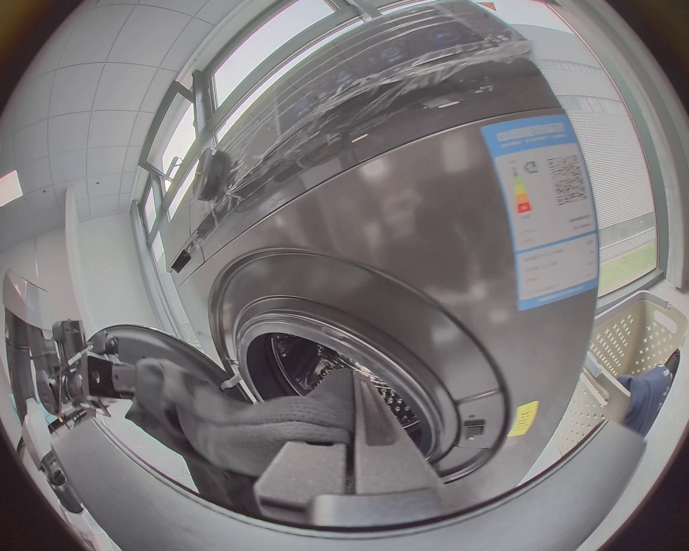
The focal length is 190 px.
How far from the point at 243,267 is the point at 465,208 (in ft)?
0.674

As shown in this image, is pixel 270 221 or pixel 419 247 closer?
pixel 419 247

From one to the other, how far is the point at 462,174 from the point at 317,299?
0.141 meters

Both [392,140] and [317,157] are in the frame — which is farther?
[317,157]

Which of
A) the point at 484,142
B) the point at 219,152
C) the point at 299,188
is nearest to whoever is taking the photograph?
the point at 484,142

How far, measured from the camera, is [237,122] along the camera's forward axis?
140mm

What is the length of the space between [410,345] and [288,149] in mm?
173

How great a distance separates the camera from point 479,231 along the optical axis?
0.089m

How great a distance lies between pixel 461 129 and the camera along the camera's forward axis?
7.5 centimetres

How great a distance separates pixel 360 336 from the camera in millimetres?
153

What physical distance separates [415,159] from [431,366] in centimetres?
15.0

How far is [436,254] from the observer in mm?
103

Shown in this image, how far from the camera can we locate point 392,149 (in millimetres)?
94

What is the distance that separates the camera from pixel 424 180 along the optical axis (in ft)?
0.306

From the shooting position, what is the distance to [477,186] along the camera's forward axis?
0.082m

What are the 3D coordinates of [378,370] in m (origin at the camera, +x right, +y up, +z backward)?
(0.029, -0.084, -0.150)

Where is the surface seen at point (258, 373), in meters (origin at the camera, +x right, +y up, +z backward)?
(-0.156, -0.179, -0.295)

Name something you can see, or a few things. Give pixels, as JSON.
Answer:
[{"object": "cloth", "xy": [288, 423]}, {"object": "dark blue garment", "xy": [646, 396]}]
